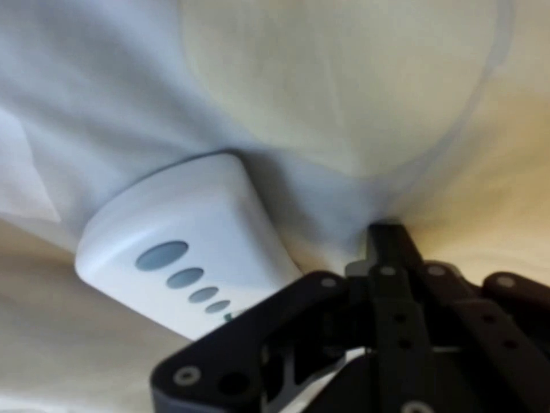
From where the camera sits, does the point at [248, 240] lie nearer than the point at [340, 76]?
no
Measure how far the point at [165, 83] and the white remote near [208, 229] are from each other. Use millimetres. Tell me briefly.
About 42 millimeters, straight-line.
Along the viewing direction, how far away is the point at [165, 83], in millimetres? Tell me briefly.
111 millimeters.
how far is it the point at [311, 268] to the point at [299, 53]
Use millimetres. Tell me briefly.
Approximately 93 millimeters.
From where this photo was taken, how far away is the white remote near [208, 229], in millimetres? Tell me briefly.
Roughly 126 millimeters.
Please compare the point at [311, 268] and the point at [299, 53] and say which is nearer to the camera. Answer in a sentence.
The nearer one is the point at [299, 53].
